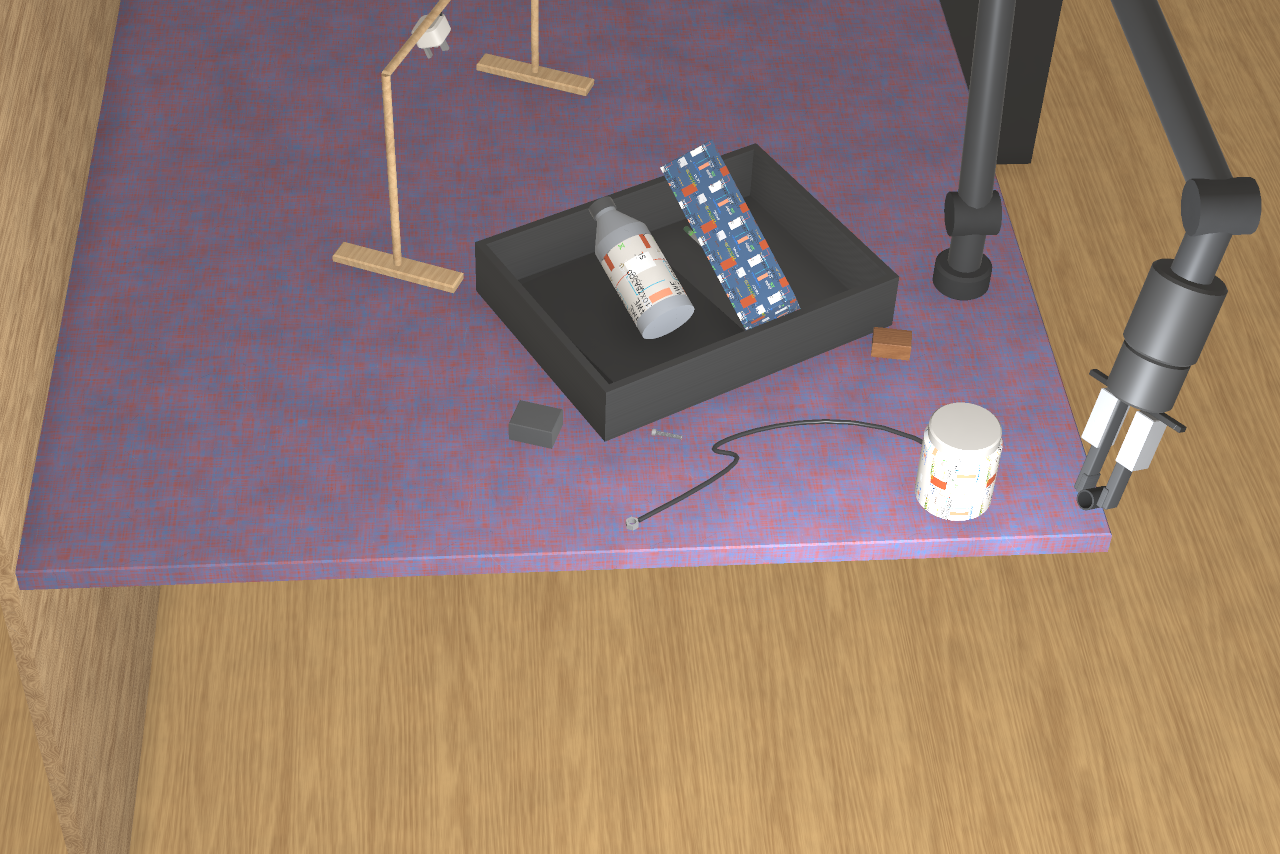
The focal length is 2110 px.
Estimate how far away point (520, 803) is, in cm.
291.3
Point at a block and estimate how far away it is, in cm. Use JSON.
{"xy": [535, 424], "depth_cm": 234.3}
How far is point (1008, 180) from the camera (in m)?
3.971
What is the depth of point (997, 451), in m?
2.242
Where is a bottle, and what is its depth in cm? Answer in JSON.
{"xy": [639, 271], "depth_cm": 240.7}
